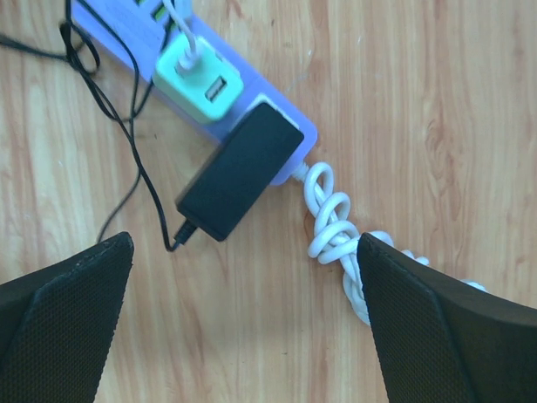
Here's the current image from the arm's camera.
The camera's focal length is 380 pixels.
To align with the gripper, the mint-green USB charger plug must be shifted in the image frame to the right.
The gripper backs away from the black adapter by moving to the right.
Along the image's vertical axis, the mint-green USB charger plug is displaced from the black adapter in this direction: up.
